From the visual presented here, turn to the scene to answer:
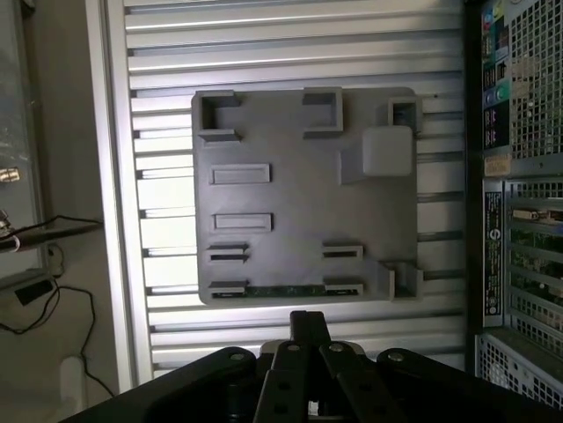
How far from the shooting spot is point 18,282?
3.511 feet

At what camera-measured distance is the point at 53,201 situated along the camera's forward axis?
1.201 metres

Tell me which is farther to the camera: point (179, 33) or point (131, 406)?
point (179, 33)

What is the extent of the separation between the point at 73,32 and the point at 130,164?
44.67 inches

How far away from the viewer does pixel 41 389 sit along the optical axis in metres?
1.294

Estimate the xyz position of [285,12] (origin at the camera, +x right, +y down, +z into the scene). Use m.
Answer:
(0.004, -0.198, 0.336)

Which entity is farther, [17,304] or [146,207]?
[17,304]

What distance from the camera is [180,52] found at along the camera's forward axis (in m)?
0.341

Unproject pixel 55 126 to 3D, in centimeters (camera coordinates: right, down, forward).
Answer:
(-77.6, -30.6, 118.0)

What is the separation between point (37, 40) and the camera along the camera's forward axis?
116.5 cm

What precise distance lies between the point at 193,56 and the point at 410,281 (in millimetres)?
300

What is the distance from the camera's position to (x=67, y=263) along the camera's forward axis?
4.116ft

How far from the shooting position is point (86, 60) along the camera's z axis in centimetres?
116.2

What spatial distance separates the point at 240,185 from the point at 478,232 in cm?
23.2

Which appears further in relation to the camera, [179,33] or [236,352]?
[179,33]

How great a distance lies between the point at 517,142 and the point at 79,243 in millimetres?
1348

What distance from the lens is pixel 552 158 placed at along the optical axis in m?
0.238
